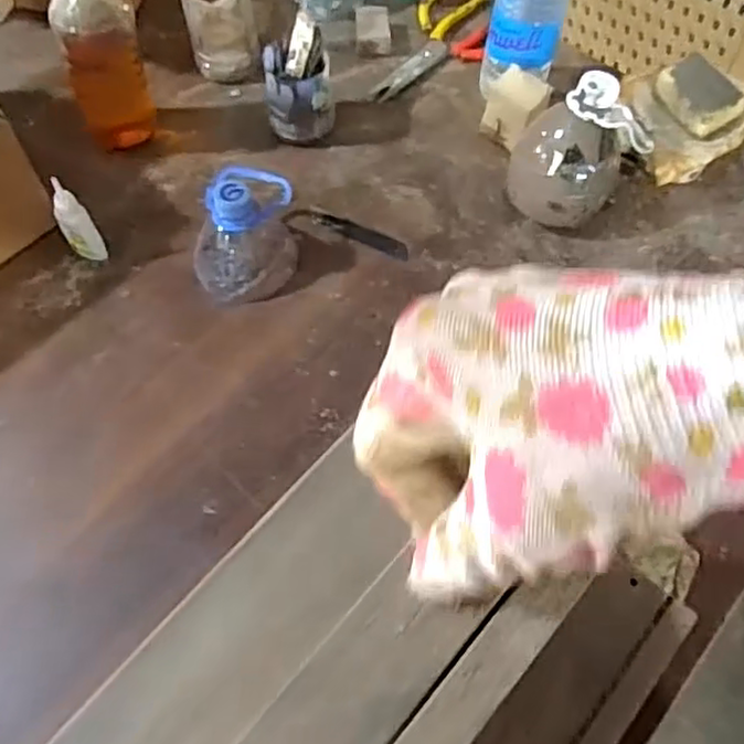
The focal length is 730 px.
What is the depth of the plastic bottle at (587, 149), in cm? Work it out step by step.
Edge pixels: (507, 196), (620, 83)
Actual size ≈ 13.9 cm
Size in pixels = √((620 − 507)² + (196 − 83)²) = 160 px
Depth = focal length × actual size / size in pixels = 730 × 13.9 / 160 = 63.4 cm
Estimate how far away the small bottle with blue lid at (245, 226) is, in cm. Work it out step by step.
Edge pixels: (245, 166), (245, 303)
Actual size ≈ 11.8 cm
Size in pixels = 303 − 166 = 137 px
Depth = focal length × actual size / size in pixels = 730 × 11.8 / 137 = 62.9 cm
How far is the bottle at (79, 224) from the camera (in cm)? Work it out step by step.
Edge pixels: (50, 176), (100, 261)
Actual size ≈ 8.5 cm
Size in pixels = √((100 − 50)² + (261 − 176)²) = 99 px
Depth = focal length × actual size / size in pixels = 730 × 8.5 / 99 = 62.7 cm
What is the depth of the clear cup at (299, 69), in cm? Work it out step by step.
Edge pixels: (299, 11), (316, 141)
Actual size ≈ 12.7 cm
Size in pixels = √((316 − 299)² + (141 − 11)²) = 131 px
Depth = focal length × actual size / size in pixels = 730 × 12.7 / 131 = 70.8 cm
